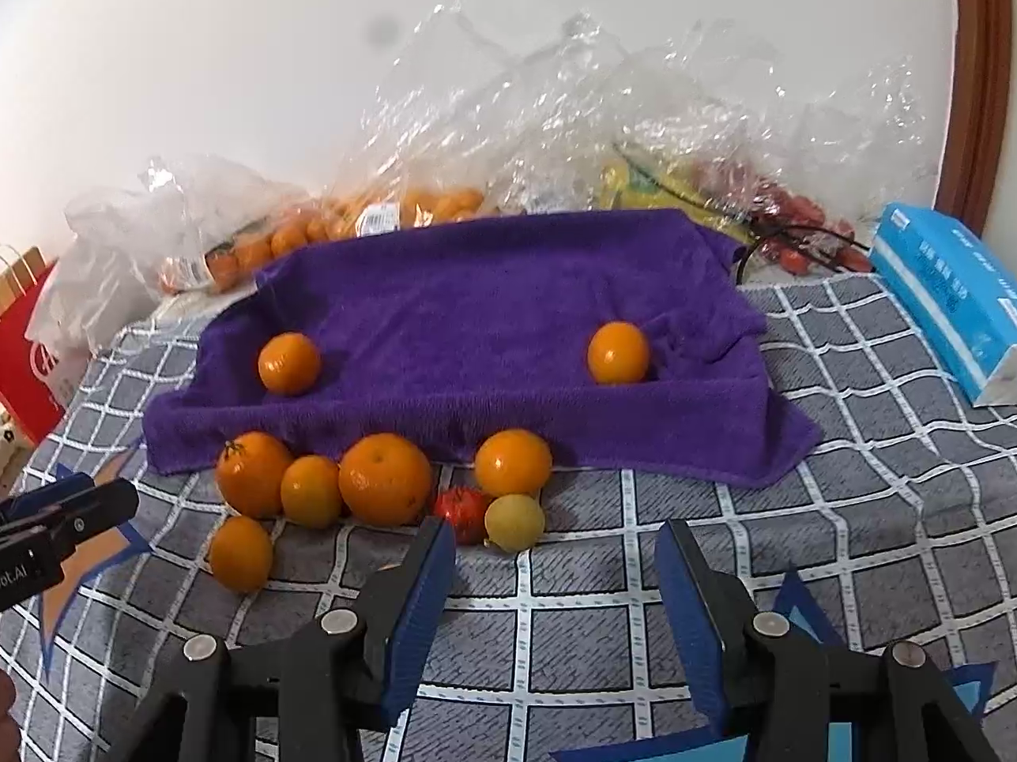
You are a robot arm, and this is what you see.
To place the lone orange located at (241, 552) at the yellowish fruit located at (515, 522), the robot would have to move it horizontally to the right in the image.
Left/right direction to push the blue tissue pack to the yellowish fruit located at (515, 522): left.
Which way the grey checked cloth located at (900, 541) moves to reach the lone orange located at (241, 552), left or right in the image: left.
In this shot, the vertical image direction of the grey checked cloth located at (900, 541) with respect to the purple towel located at (465, 310) is down.
Horizontal move in the image needed to bring the grey checked cloth located at (900, 541) to the purple towel located at (465, 310): left.
the depth move for the grey checked cloth located at (900, 541) to reach the purple towel located at (465, 310), relative to the camera, is farther
Against the small red tomato located at (461, 511), in depth from the camera, the purple towel located at (465, 310) is farther.
direction to move the small red tomato located at (461, 511) to reach the blue tissue pack, left or right: right
